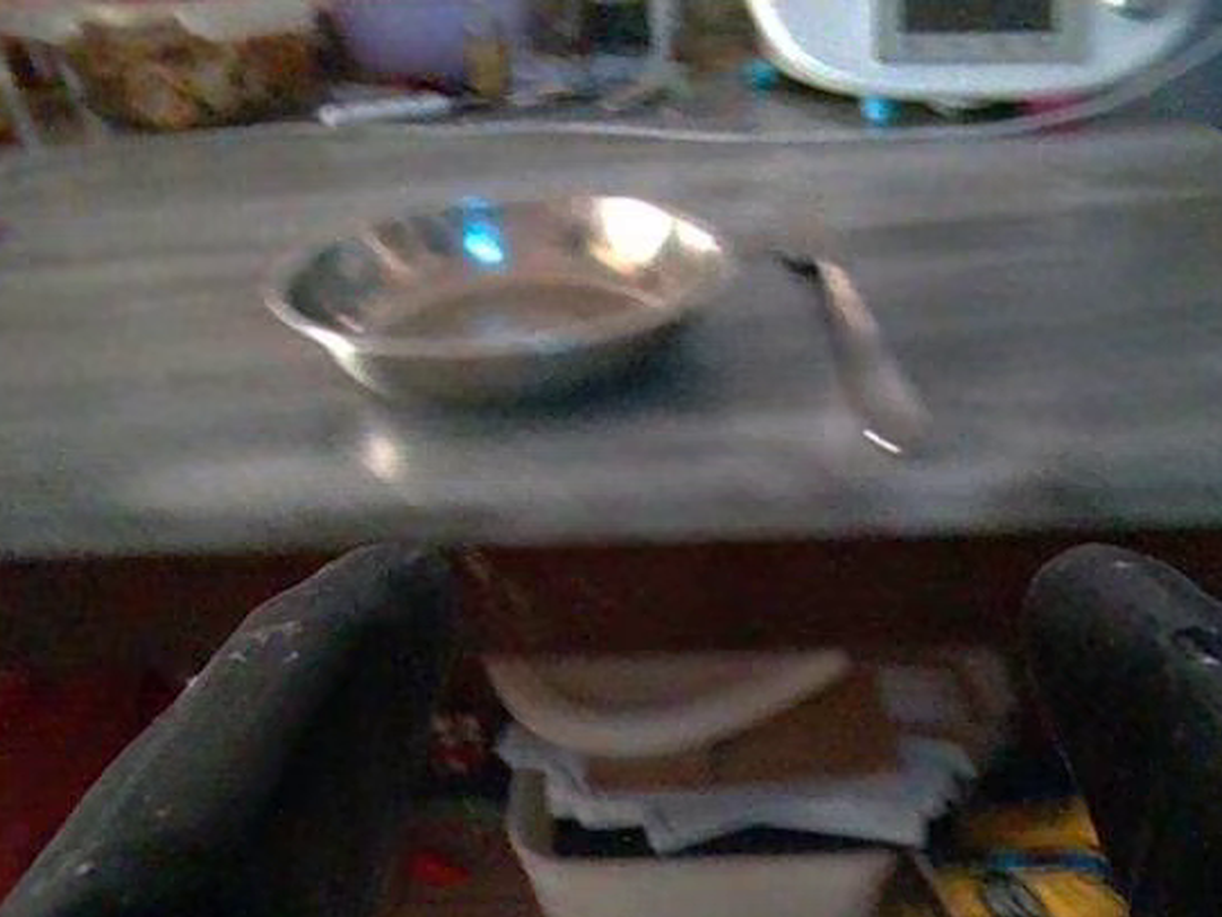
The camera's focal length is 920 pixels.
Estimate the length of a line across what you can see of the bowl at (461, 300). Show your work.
Actual size ≈ 13.5 cm
Opposite edges: (270, 305), (715, 295)
Size in the image = √((715 - 270)² + (305 - 295)²) = 445 px
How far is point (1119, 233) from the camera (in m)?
0.404
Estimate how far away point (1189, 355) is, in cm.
30.7
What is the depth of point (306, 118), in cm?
57.7
